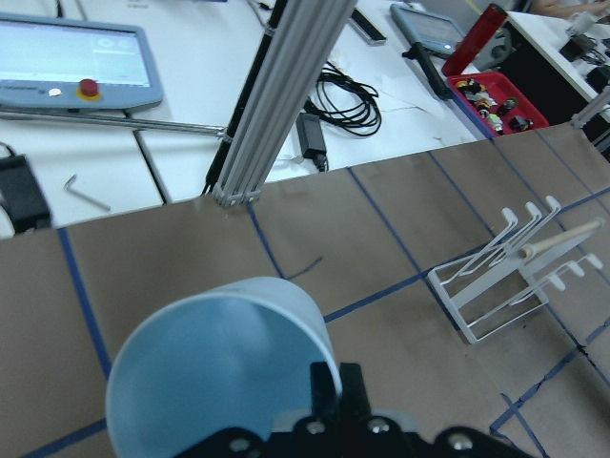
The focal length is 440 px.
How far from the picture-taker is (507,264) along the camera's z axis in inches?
24.43

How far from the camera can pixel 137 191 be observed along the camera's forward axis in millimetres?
701

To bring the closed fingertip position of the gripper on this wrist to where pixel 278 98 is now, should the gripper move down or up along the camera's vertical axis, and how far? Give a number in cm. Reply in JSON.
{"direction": "up", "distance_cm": 20.9}

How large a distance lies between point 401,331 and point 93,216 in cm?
48.6

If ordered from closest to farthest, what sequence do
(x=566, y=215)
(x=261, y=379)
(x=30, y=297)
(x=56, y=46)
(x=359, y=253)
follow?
(x=261, y=379) → (x=30, y=297) → (x=359, y=253) → (x=56, y=46) → (x=566, y=215)

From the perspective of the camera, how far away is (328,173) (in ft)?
2.603

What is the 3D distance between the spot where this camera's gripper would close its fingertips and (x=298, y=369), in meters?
0.059

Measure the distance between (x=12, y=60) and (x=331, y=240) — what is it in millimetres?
595

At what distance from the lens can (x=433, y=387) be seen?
0.627 m

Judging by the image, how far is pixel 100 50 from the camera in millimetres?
803

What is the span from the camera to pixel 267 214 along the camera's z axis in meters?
0.682

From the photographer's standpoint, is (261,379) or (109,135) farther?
(109,135)

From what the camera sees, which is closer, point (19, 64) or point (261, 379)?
point (261, 379)

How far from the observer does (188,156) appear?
785 mm

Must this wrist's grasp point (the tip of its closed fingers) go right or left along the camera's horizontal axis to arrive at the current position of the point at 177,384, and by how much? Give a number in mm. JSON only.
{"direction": "left", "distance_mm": 70}

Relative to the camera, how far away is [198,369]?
206 millimetres

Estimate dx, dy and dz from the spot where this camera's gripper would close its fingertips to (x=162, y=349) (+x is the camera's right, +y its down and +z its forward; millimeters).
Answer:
(-75, -6, 31)

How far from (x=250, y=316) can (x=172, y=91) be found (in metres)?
0.754

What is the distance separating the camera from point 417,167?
0.913 metres

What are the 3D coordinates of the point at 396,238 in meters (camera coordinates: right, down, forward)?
(0.156, 0.013, 0.771)

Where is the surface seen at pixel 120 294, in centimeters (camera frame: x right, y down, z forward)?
(-22.2, 7.5, 52.5)

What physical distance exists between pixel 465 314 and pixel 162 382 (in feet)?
2.090

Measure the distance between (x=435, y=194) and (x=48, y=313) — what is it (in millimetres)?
694

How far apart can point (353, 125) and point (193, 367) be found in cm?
89.1

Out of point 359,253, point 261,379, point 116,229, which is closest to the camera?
point 261,379

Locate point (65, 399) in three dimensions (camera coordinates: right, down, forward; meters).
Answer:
(-0.243, 0.169, 0.443)

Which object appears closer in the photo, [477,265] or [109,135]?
[109,135]
